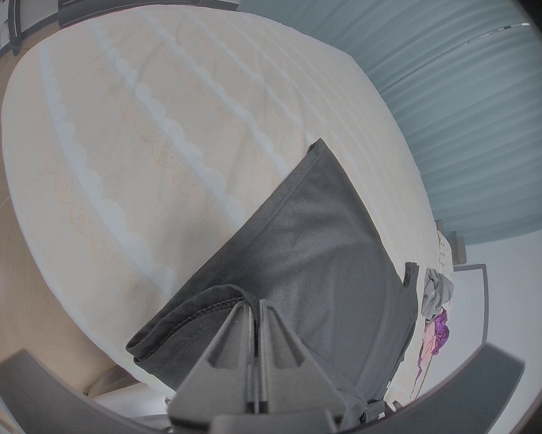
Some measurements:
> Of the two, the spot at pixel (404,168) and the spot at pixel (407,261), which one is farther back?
spot at pixel (404,168)
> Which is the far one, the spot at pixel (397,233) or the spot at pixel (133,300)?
spot at pixel (397,233)
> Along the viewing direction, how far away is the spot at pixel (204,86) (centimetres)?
14.5
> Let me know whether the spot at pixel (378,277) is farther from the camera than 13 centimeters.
yes
